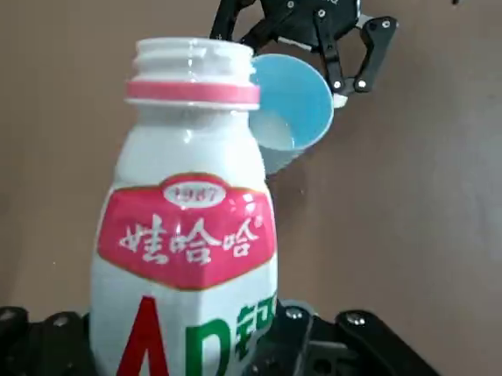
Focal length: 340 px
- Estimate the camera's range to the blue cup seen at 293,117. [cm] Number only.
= 29.5
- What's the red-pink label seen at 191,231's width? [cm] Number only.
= 2.9
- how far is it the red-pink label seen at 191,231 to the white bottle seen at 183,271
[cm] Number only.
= 1.0
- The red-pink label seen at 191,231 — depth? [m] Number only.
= 0.086
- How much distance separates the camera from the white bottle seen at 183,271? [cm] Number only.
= 8.5
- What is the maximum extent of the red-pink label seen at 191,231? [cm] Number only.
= 4.9
